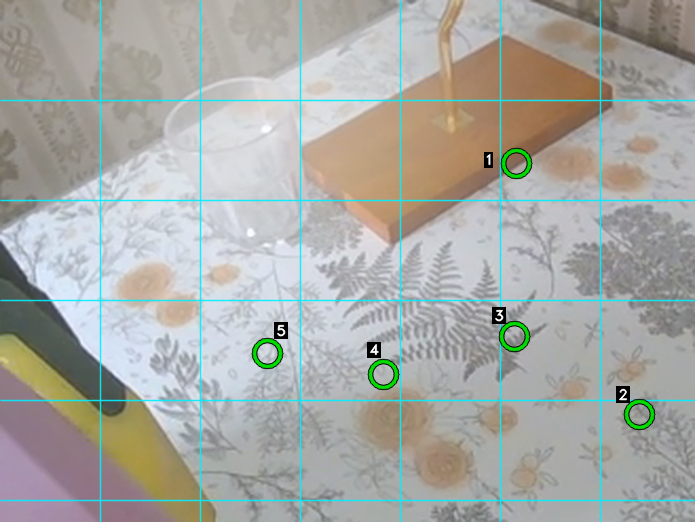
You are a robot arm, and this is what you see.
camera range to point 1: 0.586 m
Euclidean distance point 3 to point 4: 0.080 m
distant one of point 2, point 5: Point 5
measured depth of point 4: 0.477 m
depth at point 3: 0.476 m
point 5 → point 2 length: 0.221 m
